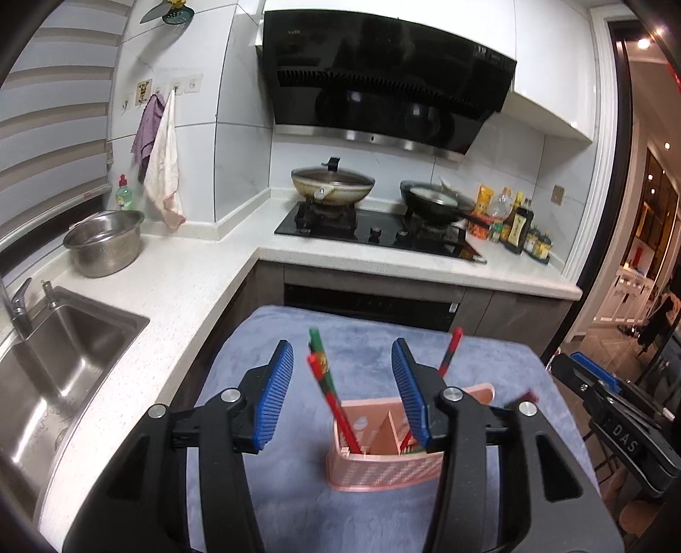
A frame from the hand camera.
Taking depth into account, the spot at pixel column 277, row 80 and the spot at pixel column 330, row 422 are 1102mm apart.
Of the spot at pixel column 277, row 80 and the spot at pixel column 383, row 122, the more remote from the camera is the spot at pixel column 383, row 122.
The camera is separated from the spot at pixel column 212, row 243 by 714mm.
The spot at pixel column 330, row 422 has a depth from the camera of 352mm.
The actual distance between the spot at pixel column 419, row 403 and the spot at pixel column 458, row 237 is close to 1047mm.
The camera's distance to the spot at pixel column 419, row 403 comes out to 74mm.
Between the spot at pixel column 167, row 263 and the spot at pixel column 458, row 237, the nearer to the camera turns out to be the spot at pixel column 167, row 263.
